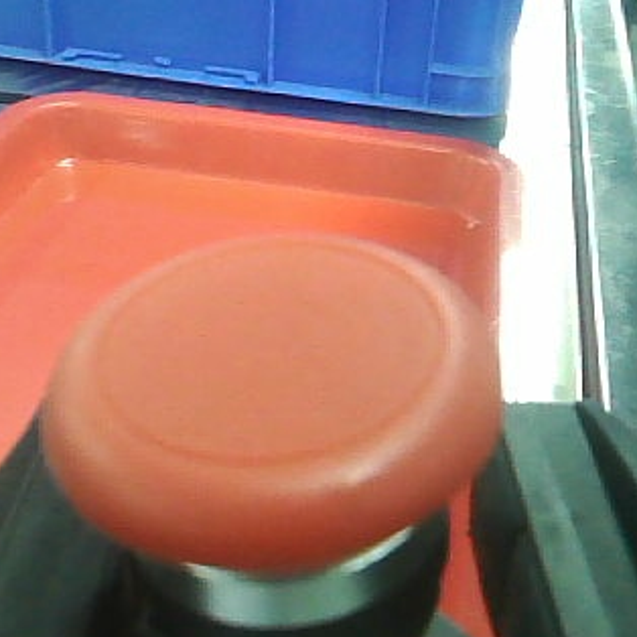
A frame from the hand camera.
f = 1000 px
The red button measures 3.9 cm across.
